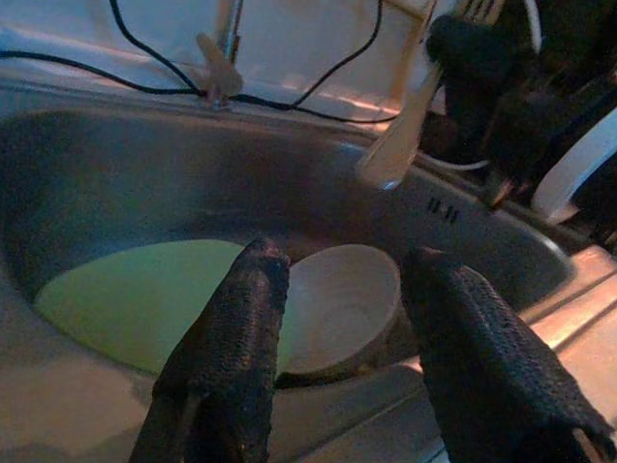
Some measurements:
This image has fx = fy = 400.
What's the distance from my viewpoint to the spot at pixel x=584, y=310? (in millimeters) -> 275 mm, roughly.
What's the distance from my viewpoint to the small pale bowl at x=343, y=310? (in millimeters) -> 420 mm, roughly.
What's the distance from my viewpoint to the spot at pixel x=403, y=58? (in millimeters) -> 698 mm, roughly.
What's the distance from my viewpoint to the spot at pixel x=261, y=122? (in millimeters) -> 503 mm, roughly.
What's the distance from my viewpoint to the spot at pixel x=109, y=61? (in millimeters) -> 436 mm, roughly.
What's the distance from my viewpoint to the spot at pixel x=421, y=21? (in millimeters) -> 647 mm, roughly.
